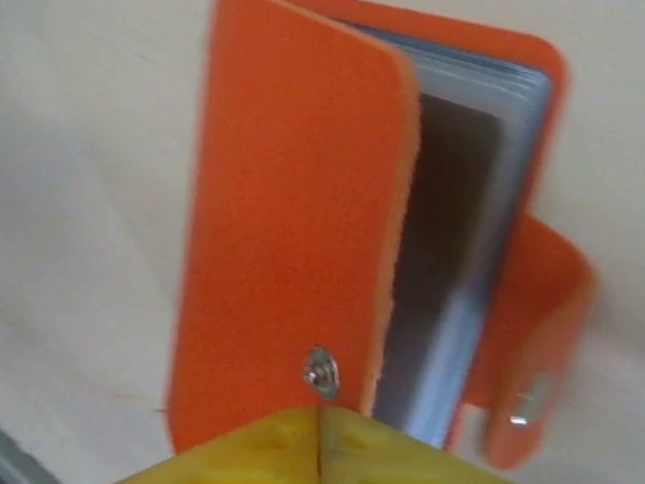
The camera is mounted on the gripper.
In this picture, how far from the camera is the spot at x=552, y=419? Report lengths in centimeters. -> 12.3 centimeters
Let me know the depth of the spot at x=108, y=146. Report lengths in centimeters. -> 17.3 centimeters
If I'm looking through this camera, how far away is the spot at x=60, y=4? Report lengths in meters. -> 0.168 meters
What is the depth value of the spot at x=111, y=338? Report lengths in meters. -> 0.196 meters
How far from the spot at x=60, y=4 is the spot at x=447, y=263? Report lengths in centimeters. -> 12.8 centimeters
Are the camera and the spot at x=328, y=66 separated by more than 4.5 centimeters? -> yes
